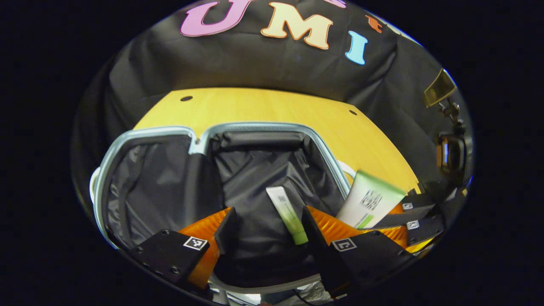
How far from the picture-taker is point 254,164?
0.866ft

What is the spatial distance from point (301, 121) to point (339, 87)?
0.470 meters

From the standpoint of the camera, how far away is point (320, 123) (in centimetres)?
46.3

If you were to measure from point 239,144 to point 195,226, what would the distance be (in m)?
0.199

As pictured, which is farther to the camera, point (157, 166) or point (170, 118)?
point (170, 118)

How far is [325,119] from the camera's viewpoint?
0.496m

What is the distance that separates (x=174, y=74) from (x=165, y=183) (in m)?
0.592

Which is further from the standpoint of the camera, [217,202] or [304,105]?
[304,105]

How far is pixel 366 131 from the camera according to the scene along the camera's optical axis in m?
0.518

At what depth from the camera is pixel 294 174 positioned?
10.32 inches

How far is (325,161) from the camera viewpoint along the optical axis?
0.237 meters

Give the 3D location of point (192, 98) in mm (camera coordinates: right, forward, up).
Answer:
(-321, 443, 259)

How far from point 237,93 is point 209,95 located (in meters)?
0.121

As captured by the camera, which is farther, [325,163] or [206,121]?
[206,121]

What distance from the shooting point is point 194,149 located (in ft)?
0.614

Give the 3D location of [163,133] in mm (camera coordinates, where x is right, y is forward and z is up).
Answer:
(-215, 208, 49)

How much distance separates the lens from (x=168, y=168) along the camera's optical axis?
19.2cm
